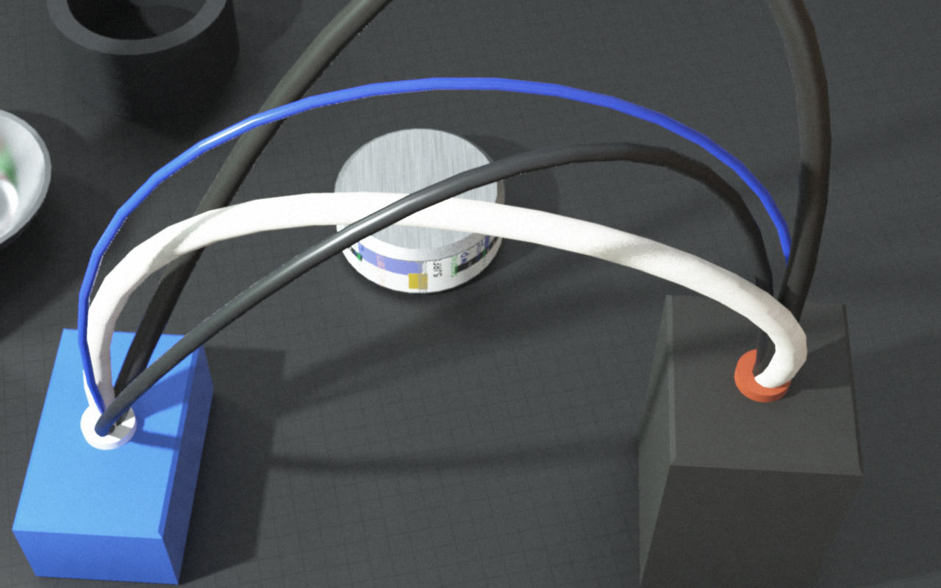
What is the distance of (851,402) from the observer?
0.587m

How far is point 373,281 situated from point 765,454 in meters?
0.250

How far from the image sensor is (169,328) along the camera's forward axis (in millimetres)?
741

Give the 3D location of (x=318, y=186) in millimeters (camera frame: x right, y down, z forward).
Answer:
(-80, -57, 794)

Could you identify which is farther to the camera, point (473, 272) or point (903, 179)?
point (903, 179)

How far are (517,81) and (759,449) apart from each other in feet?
0.594

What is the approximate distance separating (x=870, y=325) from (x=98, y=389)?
37.3 centimetres

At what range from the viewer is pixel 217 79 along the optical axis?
82.7 cm

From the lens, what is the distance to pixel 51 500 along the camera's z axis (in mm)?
632

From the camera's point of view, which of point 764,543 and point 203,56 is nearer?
point 764,543

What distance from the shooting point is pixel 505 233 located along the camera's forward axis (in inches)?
20.12

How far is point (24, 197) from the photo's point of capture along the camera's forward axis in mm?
777

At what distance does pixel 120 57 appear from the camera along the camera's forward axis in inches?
30.83

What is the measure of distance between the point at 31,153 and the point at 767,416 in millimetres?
409

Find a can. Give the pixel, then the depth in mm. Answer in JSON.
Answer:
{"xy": [418, 247], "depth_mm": 728}

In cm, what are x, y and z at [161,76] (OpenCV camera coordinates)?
(-16.3, -11.5, 79.8)

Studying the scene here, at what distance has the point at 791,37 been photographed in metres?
0.455

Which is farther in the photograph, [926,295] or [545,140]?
[545,140]
